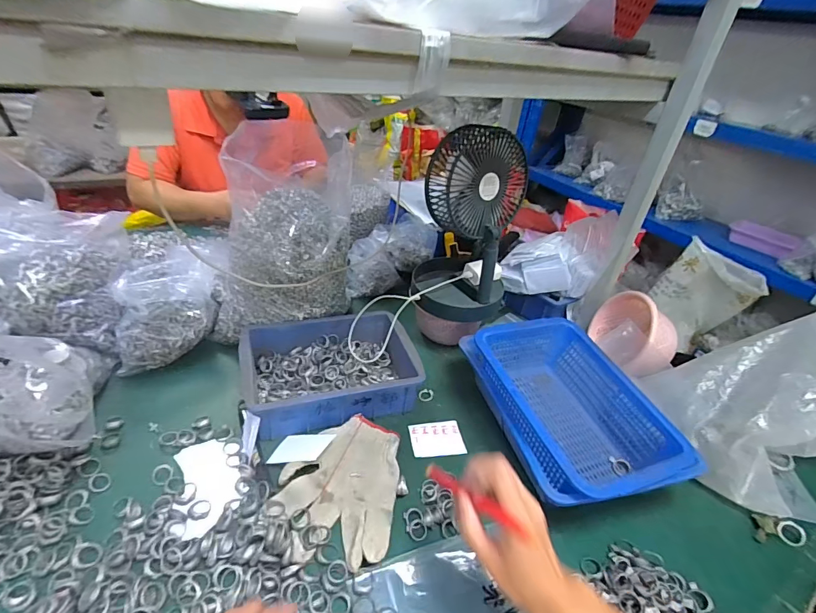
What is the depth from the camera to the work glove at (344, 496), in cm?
51.0
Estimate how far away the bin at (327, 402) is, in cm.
64.1
